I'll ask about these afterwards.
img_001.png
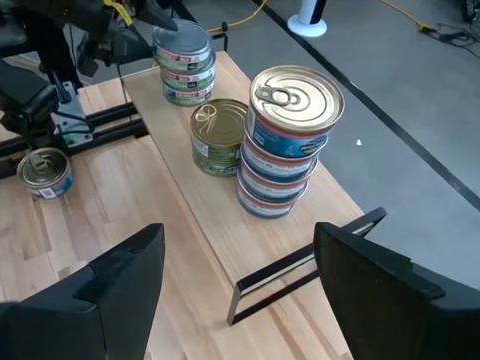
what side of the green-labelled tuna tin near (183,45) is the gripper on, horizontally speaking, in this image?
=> right
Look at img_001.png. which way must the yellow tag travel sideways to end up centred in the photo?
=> right
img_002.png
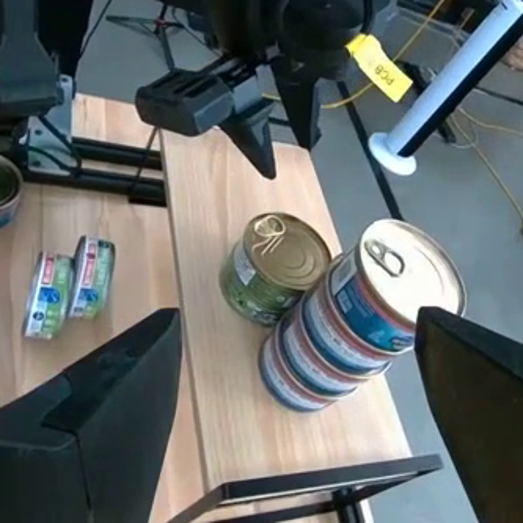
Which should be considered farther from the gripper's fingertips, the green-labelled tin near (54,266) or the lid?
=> green-labelled tin
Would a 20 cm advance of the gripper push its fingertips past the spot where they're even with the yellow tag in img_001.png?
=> nope
